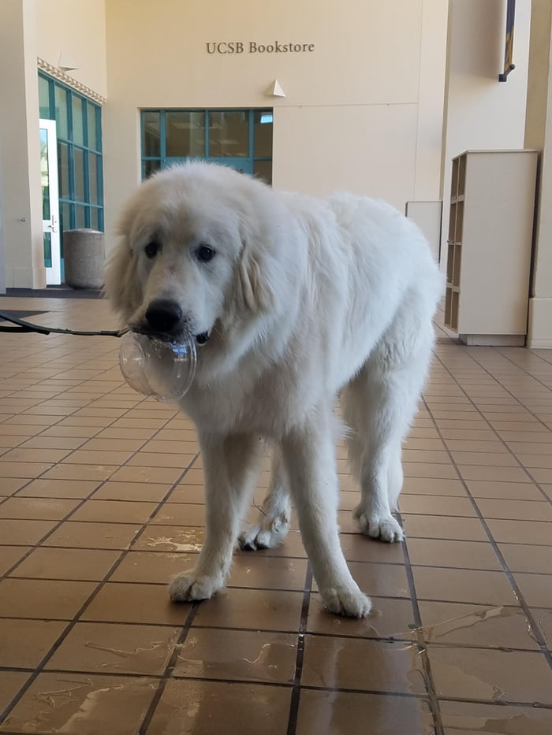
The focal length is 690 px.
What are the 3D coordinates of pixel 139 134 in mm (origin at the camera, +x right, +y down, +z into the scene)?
(-3391, -5819, 17141)

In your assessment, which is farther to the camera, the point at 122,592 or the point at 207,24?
the point at 207,24

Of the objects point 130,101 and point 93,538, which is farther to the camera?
point 130,101

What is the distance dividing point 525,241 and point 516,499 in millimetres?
4822

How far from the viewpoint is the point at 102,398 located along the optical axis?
4.83 meters

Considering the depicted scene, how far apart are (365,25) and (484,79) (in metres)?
4.67

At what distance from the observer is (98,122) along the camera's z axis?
17.0m

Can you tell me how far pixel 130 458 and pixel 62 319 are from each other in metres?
5.65

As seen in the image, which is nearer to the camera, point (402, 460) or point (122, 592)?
point (122, 592)

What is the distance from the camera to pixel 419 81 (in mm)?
15906

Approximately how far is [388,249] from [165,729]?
1.69 meters

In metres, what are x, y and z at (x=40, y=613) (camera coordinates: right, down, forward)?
(-0.70, 0.73, 2.04)

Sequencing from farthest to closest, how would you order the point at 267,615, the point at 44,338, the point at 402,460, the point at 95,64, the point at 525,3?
the point at 95,64 → the point at 525,3 → the point at 44,338 → the point at 402,460 → the point at 267,615

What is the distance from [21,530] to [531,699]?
6.03 ft

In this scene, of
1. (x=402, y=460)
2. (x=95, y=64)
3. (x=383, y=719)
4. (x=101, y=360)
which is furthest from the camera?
(x=95, y=64)

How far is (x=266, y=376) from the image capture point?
1922 mm

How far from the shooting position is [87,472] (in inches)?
128

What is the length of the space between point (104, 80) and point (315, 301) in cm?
1670

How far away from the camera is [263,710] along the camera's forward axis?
5.32ft

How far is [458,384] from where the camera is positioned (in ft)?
17.8

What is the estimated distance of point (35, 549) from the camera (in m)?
2.45

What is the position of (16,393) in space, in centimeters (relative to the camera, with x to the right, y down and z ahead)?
(-185, 19, 491)

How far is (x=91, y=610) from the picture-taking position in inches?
81.0
